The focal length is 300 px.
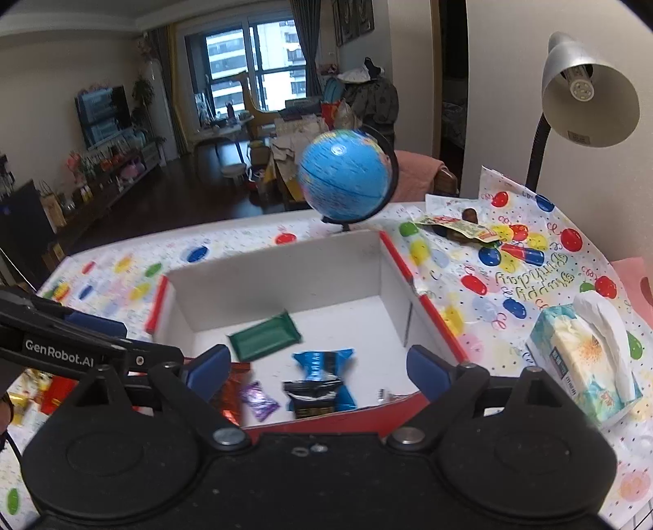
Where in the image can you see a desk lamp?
(588, 106)

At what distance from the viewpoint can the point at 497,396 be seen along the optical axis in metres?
0.078

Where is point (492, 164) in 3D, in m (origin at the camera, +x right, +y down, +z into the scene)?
(0.581, -0.386, 0.862)

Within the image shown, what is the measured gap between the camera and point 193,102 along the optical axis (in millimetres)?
3916

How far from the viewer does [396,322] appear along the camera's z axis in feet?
1.217

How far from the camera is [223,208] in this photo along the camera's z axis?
244.9cm

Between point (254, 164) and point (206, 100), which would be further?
point (206, 100)

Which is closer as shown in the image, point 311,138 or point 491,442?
point 491,442

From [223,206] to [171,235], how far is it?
6.443 ft

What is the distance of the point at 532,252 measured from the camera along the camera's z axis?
0.426m

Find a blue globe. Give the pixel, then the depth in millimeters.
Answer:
(345, 179), 382 millimeters

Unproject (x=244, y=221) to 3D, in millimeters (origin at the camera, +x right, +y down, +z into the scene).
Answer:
(-166, -125, 647)

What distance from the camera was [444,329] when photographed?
24.1 centimetres

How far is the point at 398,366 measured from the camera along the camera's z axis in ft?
1.100

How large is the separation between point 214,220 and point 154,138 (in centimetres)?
270.1

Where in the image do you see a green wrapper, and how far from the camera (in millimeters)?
(264, 337), 374 millimeters

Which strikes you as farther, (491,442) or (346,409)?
(346,409)

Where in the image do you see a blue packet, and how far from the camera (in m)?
(323,361), 0.304 m

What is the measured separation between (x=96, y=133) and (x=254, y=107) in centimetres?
233.4

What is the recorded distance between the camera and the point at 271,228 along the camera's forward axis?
2.000ft

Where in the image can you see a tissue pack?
(584, 358)

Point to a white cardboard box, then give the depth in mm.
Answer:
[286, 265], 370 mm

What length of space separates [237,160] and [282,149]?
6.164 feet
